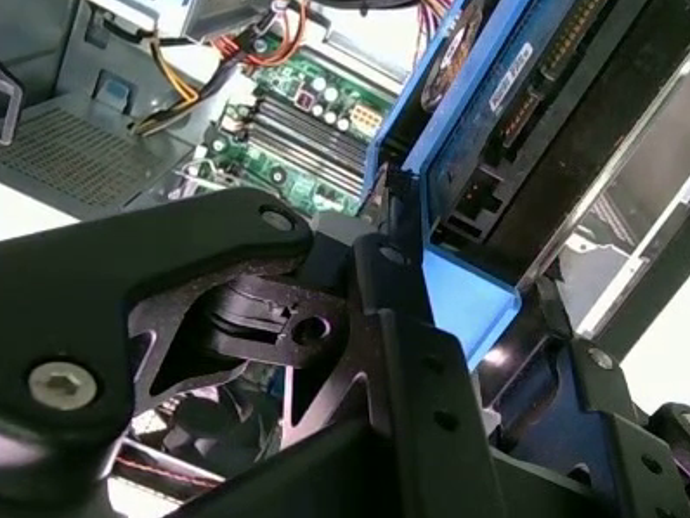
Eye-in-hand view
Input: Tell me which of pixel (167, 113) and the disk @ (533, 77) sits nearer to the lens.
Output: disk @ (533, 77)
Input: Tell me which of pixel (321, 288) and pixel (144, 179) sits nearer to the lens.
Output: pixel (321, 288)
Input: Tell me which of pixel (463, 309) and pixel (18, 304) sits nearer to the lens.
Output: pixel (18, 304)
